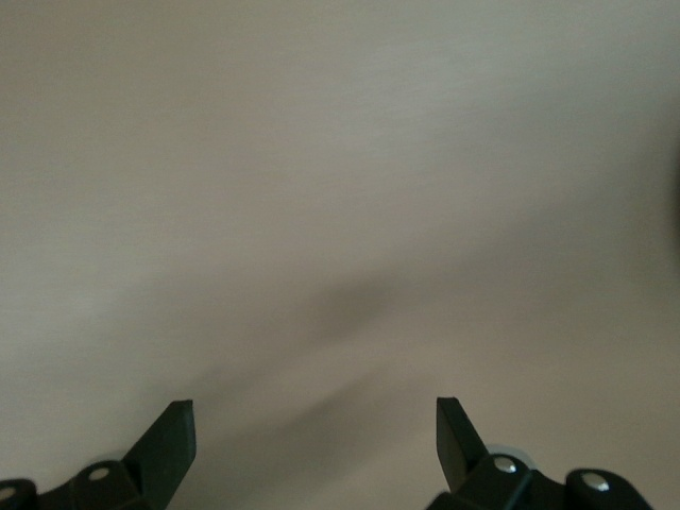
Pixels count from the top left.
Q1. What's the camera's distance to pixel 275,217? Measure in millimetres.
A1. 218 mm.

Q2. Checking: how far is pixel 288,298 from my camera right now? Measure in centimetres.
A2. 22.4 cm.

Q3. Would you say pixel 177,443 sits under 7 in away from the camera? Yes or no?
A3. Yes.

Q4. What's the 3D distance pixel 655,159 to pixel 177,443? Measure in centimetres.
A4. 27.4 cm.

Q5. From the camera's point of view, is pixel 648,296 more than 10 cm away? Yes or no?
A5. Yes.

